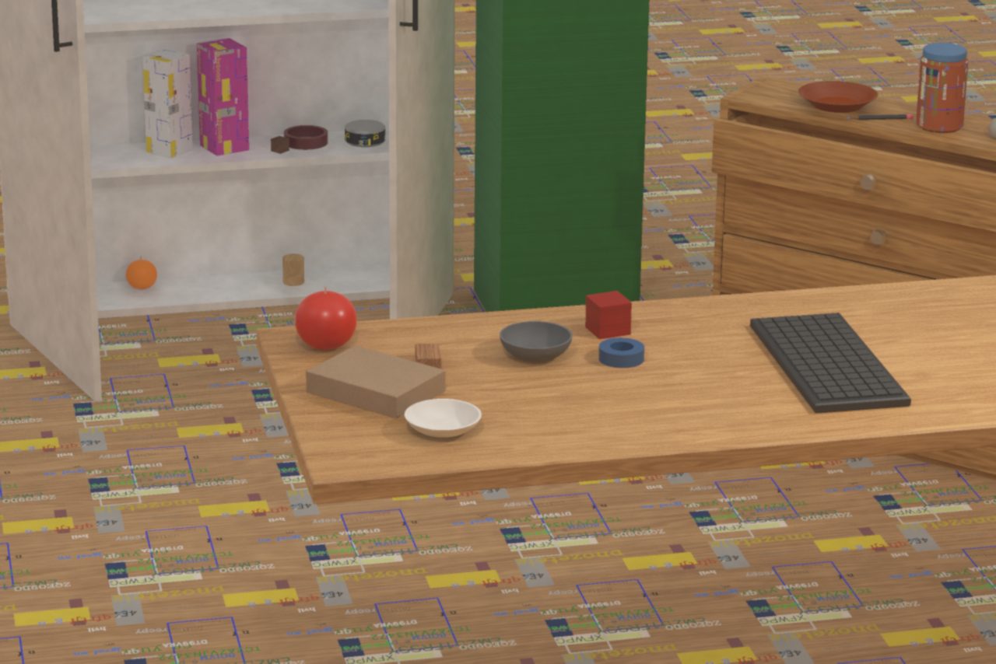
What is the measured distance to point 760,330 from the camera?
12.688 feet

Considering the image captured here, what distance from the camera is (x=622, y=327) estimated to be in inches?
152.56

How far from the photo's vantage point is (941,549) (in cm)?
485.6

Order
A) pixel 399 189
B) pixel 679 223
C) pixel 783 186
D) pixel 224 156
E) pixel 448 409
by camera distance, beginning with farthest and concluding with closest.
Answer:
pixel 679 223
pixel 224 156
pixel 399 189
pixel 783 186
pixel 448 409

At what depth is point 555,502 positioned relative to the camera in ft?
16.440

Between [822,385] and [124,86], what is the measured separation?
8.134 feet

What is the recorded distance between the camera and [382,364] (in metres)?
3.701

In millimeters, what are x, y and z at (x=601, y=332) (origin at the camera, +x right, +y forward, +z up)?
(142, 3865, -1)

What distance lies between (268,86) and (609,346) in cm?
221.2

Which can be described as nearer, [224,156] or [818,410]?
[818,410]

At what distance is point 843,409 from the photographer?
143.59 inches

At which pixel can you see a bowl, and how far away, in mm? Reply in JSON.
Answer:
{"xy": [443, 417], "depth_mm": 3609}

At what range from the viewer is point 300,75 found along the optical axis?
19.213 ft

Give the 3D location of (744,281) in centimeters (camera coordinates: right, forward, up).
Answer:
(45.9, 525.8, 9.4)

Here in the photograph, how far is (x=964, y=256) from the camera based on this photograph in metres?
4.990

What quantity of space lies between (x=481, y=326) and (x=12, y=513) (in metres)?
1.369

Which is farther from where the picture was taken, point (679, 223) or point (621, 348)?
point (679, 223)

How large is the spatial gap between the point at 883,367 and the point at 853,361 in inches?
1.60
